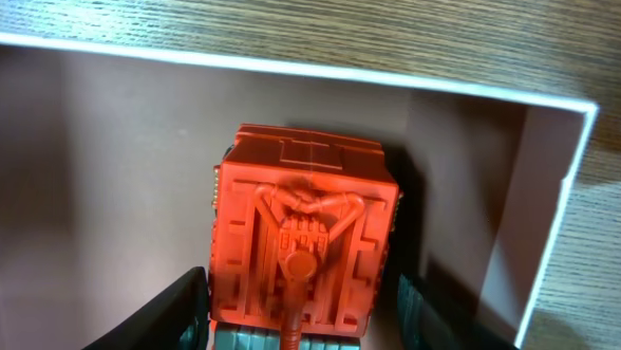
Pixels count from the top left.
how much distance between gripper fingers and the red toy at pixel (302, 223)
2 cm.

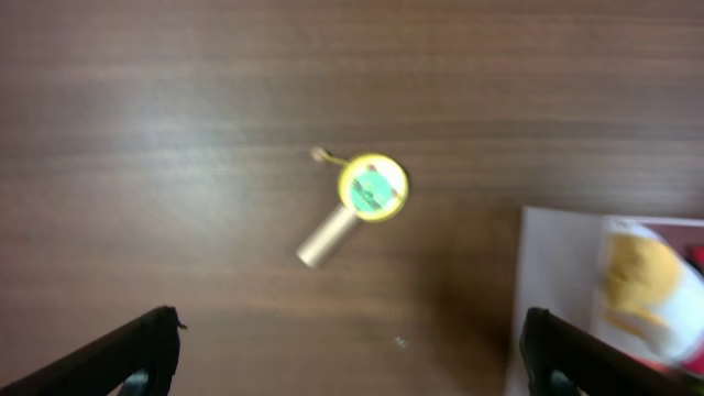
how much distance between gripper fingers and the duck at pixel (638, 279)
18 cm.

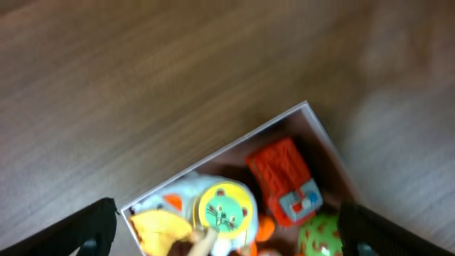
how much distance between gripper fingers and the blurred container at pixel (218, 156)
19 cm.

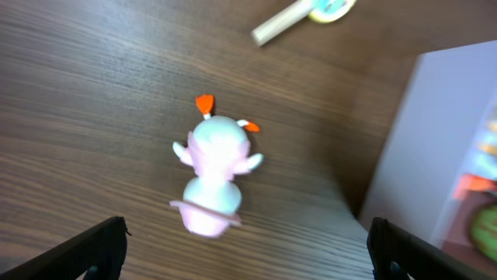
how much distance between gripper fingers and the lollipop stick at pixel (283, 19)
19 cm.

